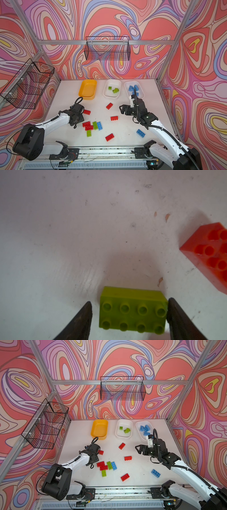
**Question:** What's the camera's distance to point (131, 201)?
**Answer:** 94 mm or so.

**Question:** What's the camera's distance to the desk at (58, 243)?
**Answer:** 108 mm or so.

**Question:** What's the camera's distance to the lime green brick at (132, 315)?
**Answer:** 86 mm or so.

